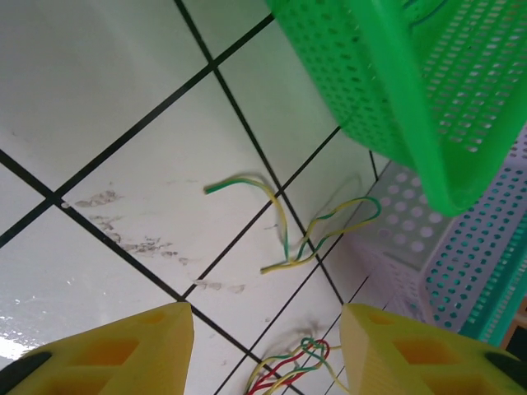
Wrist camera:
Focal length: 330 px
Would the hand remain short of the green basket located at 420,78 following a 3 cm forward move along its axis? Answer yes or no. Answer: Yes.
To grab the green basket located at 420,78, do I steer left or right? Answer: right
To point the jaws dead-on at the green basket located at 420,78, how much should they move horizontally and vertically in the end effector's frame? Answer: 5.8 cm right, then 5.9 cm up.
